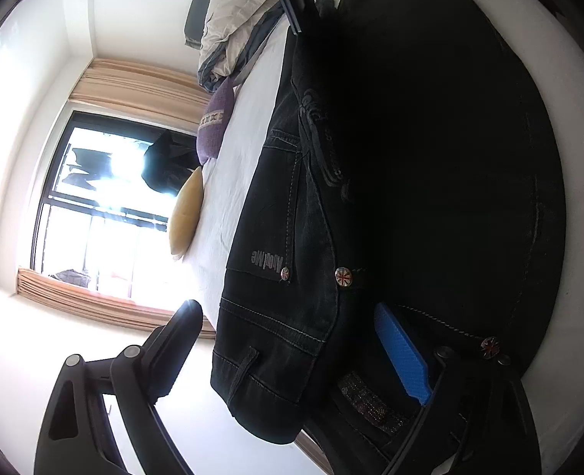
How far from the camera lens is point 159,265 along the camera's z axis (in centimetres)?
250.3

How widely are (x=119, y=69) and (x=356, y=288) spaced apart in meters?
3.50

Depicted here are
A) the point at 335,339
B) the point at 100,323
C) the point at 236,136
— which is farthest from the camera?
the point at 100,323

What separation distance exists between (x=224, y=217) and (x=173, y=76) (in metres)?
2.93

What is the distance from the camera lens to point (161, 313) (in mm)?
2102

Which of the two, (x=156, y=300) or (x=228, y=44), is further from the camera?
(x=156, y=300)

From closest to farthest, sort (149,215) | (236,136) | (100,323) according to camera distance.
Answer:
(236,136) → (100,323) → (149,215)

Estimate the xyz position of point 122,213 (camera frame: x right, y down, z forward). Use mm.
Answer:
(-1876, -272, 2153)

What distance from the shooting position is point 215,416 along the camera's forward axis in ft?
3.86

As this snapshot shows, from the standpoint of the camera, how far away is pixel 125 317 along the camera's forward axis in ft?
6.23

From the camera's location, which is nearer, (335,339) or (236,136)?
(335,339)

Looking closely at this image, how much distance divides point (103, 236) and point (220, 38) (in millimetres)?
2391

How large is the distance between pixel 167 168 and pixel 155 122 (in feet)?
2.47

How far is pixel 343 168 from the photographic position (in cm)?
12.4

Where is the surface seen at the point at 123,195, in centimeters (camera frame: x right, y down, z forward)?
(-210.7, -53.4, 241.9)

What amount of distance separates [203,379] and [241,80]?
208.6 centimetres

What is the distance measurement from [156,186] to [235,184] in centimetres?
194.5

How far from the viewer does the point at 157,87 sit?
2073mm

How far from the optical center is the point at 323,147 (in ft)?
0.42

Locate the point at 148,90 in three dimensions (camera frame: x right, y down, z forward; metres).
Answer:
(-1.657, -1.702, 2.010)

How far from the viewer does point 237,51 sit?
0.84 metres

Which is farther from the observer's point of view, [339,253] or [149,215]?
[149,215]

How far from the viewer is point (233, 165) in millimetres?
512
